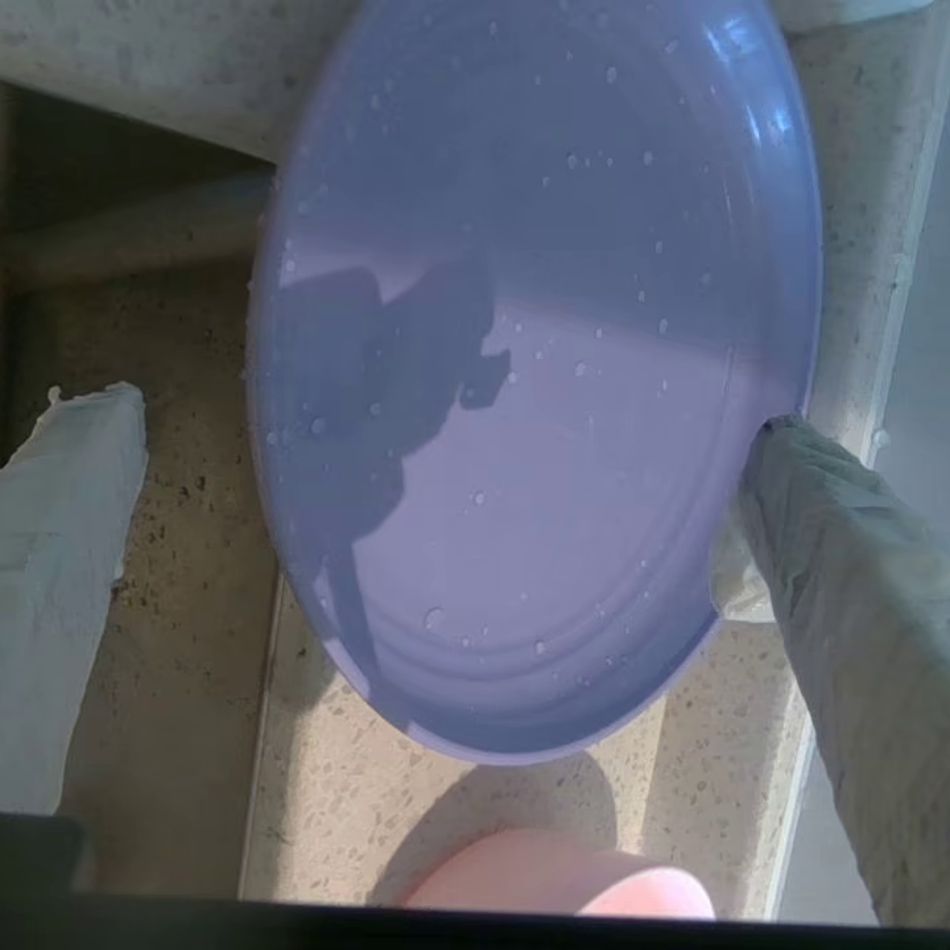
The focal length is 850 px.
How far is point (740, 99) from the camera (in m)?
0.217
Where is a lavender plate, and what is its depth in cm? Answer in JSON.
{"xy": [535, 396], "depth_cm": 21.6}
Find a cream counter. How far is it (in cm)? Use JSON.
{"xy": [334, 805], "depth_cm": 21.3}
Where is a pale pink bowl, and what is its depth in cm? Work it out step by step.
Pixel: (560, 887)
Edges: (435, 867), (696, 878)
Size in pixels = √((696 - 435)² + (878 - 867)²) = 261 px
Physical size ≈ 7.1 cm
Depth = focal length × physical size / size in pixels = 850 × 7.1 / 261 = 23.1 cm
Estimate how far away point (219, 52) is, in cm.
16.2
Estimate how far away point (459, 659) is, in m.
0.211
